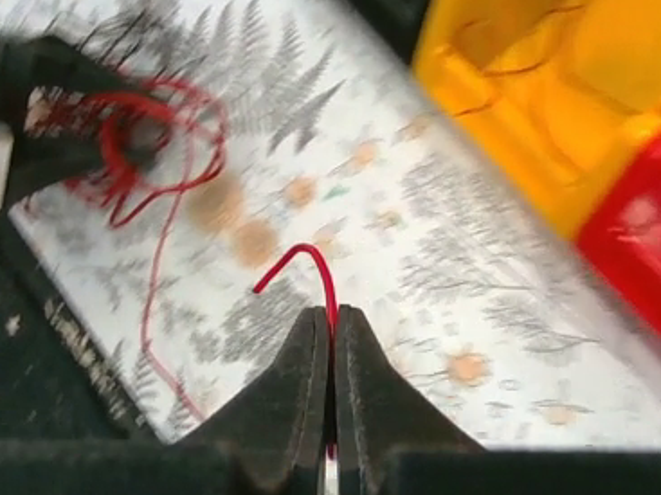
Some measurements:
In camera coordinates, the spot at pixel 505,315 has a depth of 0.348 m.
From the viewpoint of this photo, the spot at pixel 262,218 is 0.415 m away.
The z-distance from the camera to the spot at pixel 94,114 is 0.434 m.
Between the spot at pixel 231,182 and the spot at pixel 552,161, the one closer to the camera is the spot at pixel 552,161.
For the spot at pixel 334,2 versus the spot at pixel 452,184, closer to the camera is the spot at pixel 452,184.
